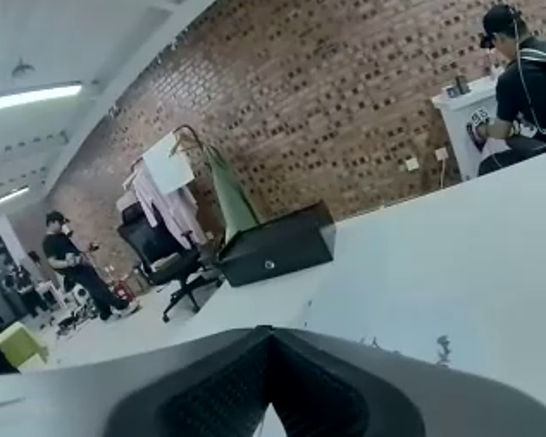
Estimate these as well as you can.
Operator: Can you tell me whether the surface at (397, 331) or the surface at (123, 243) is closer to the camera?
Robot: The surface at (397, 331)
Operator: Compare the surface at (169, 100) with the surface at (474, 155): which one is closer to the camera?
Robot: The surface at (474, 155)
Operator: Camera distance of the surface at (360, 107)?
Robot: ~6.0 feet
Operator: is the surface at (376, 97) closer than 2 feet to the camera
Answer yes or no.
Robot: No
